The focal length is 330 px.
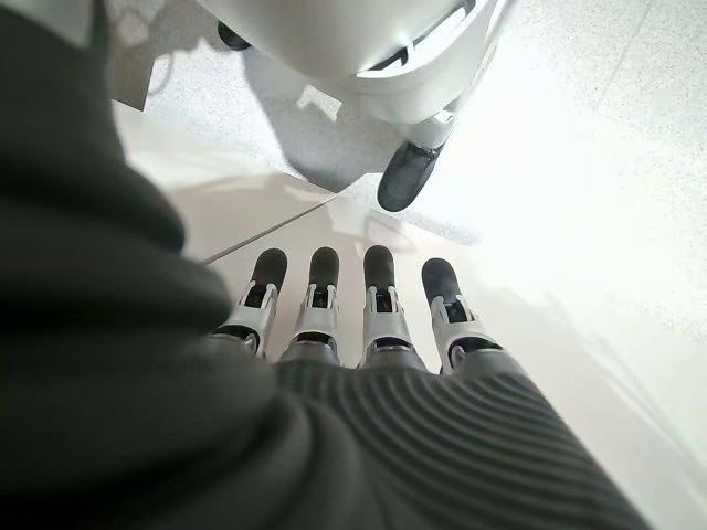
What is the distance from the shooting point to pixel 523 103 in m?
0.498

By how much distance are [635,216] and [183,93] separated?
2.498ft

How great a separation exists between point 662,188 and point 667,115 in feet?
0.343

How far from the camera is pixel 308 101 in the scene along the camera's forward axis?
544mm

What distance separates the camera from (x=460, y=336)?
3.50 inches

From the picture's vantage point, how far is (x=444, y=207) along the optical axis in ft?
1.819

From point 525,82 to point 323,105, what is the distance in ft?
1.006

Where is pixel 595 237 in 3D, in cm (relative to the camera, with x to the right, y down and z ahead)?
(43.0, -4.4, 52.2)

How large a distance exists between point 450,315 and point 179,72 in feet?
2.126

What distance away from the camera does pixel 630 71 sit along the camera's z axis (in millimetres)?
462

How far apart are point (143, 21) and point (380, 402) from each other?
72.8 centimetres

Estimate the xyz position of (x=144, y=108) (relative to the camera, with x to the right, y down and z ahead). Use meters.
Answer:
(-0.324, -0.281, 0.587)

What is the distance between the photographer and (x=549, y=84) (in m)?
0.486

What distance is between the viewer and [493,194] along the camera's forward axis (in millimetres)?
536

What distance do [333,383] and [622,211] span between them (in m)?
0.645

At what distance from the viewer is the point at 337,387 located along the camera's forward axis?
0.063 metres

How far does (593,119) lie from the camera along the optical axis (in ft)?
1.594

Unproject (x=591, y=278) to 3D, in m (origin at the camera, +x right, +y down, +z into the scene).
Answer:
(0.436, 0.021, 0.539)
